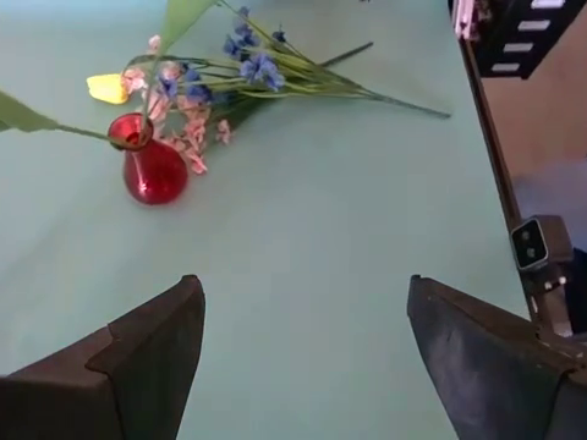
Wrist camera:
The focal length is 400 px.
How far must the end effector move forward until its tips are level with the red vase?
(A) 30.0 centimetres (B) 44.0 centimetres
A
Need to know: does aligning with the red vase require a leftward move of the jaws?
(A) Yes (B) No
A
